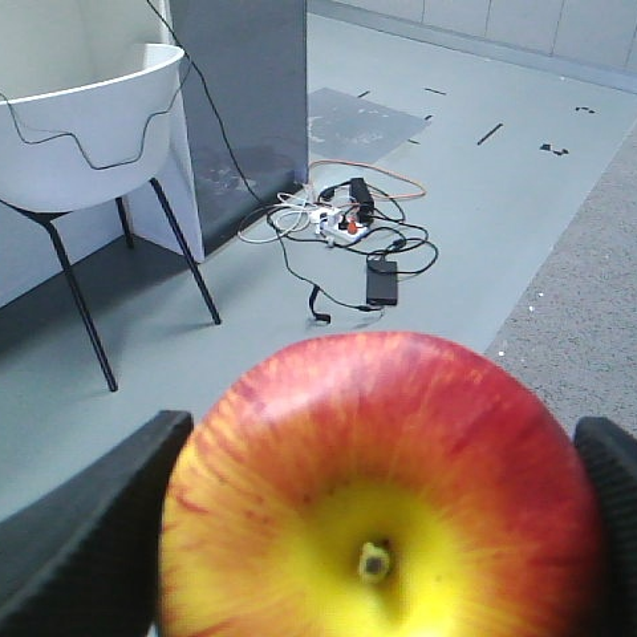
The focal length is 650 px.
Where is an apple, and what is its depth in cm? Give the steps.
Pixel: (378, 485)
Edges: (170, 484), (589, 484)
Size in pixels = 589 - 170 = 419 px
Real size ≈ 6.3 cm
Distance from the camera = focal length · real size / size in pixels = 650 · 6.3 / 419 = 9.8 cm
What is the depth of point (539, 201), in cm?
261.2
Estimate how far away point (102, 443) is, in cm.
158.7
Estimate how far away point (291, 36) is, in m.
2.161
